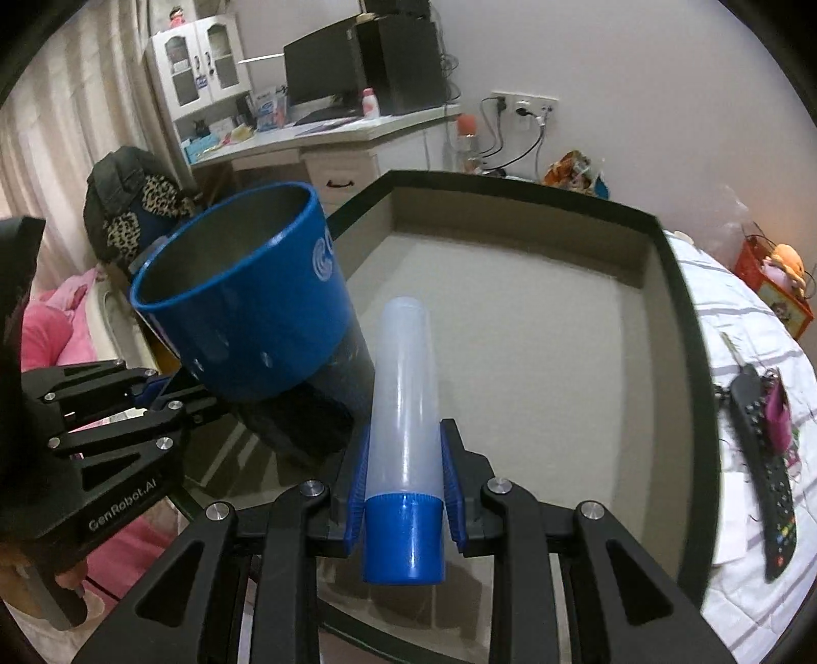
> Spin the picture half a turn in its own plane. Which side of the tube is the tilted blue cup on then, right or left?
Right
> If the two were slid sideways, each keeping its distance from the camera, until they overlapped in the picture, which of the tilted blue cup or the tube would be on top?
The tilted blue cup
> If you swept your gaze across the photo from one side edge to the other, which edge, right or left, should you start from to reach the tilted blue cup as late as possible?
Right
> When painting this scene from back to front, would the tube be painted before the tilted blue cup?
Yes
